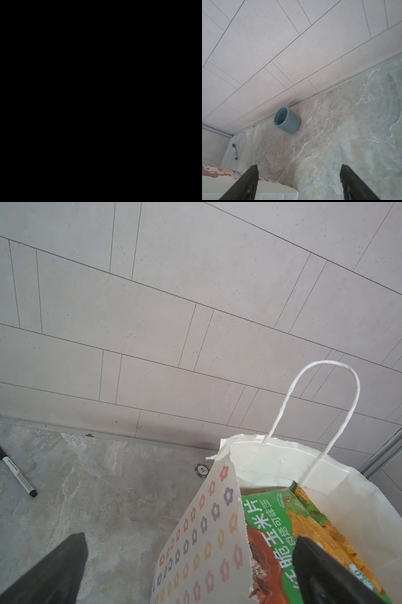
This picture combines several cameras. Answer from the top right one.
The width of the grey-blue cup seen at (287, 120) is 0.10 meters.
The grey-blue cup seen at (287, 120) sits 0.39 meters from the camera.
